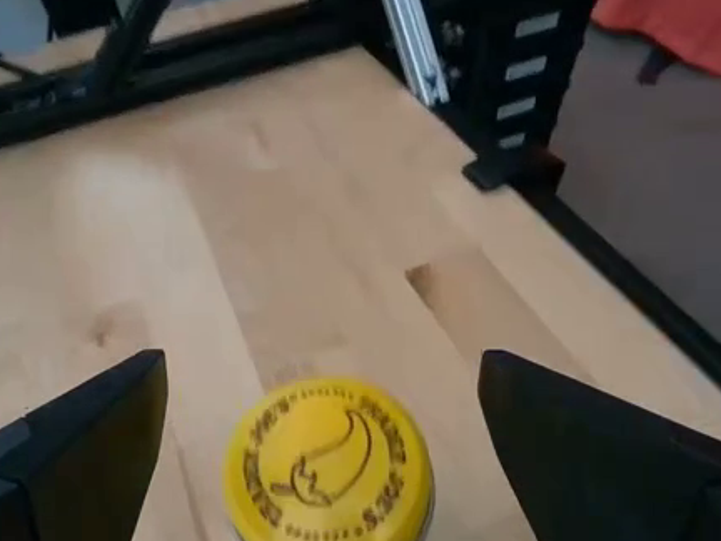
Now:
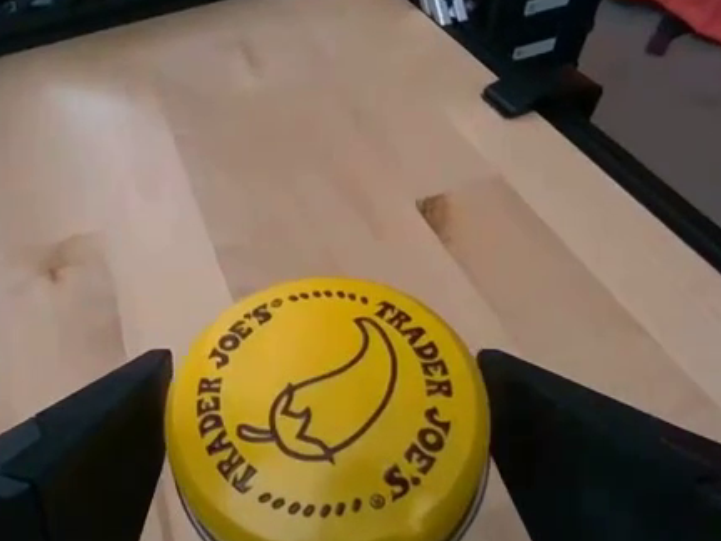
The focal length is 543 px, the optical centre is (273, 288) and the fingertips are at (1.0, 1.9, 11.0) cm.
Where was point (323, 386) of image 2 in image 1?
[324, 458]
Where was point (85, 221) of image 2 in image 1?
[125, 289]
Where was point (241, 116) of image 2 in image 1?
[255, 193]
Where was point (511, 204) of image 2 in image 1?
[486, 272]
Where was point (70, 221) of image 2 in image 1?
[112, 289]
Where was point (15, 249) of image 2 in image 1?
[67, 317]
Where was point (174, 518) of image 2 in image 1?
[211, 539]
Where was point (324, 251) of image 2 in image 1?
[329, 316]
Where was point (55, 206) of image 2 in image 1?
[98, 275]
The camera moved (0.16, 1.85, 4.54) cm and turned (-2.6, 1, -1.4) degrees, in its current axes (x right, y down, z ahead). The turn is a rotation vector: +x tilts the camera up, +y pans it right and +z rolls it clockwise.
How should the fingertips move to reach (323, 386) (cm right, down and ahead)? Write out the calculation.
Match in image 1: (324, 458)
Lens distortion: small
With the camera's turn undone = (324, 458) rotated by (2.6, -1, 1.4) degrees = (310, 432)
Disparity in y = 432 − 386 = 46 px
Pixels from centre = 432 − 288 = 144 px
Depth = (focal length × move down − pixels from centre × move ahead) ÷ disparity = (543 × 1.85 − 144 × 4.54) ÷ 46 = (1004.55 − 653.76) ÷ 46 = 350.79 ÷ 46 = 7.6 cm
Right of the camera = (x − centre x) × depth ÷ focal length = (323 − 273) × 7.6 ÷ 543 = 0.7 cm
Down from the camera = (y − centre y) × depth ÷ focal length = (386 − 288) × 7.6 ÷ 543 = 1.4 cm
From the fingertips = (right, down, depth) − fingertips = (0.7, 1.4, 7.6) − (1.0, 1.9, 11.0) = (-0.3, -0.5, -3.4) cm
Would closing now pinch that exact spot? maybe
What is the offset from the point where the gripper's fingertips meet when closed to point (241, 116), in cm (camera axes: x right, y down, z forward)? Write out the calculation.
Match in image 1: (255, 193)
Lens distortion: small
With the camera's turn undone = (255, 193) rotated by (2.6, -1, 1.4) degrees = (248, 167)
Disparity in y = 167 − 116 = 51 px
Pixels from centre = 167 − 288 = -121 px
Depth = (focal length × move down − pixels from centre × move ahead) ÷ disparity = (543 × 1.85 − (-121) × 4.54) ÷ 51 = (1004.55 − (-549.34)) ÷ 51 = 1553.89 ÷ 51 = 30.5 cm
Right of the camera = (x − centre x) × depth ÷ focal length = (241 − 273) × 30.5 ÷ 543 = -1.8 cm
Down from the camera = (y − centre y) × depth ÷ focal length = (116 − 288) × 30.5 ÷ 543 = -9.7 cm
From the fingertips = (right, down, depth) − fingertips = (-1.8, -9.7, 30.5) − (1.0, 1.9, 11.0) = (-2.8, -11.6, 19.5) cm
Would closing now pinch that exact spot? no
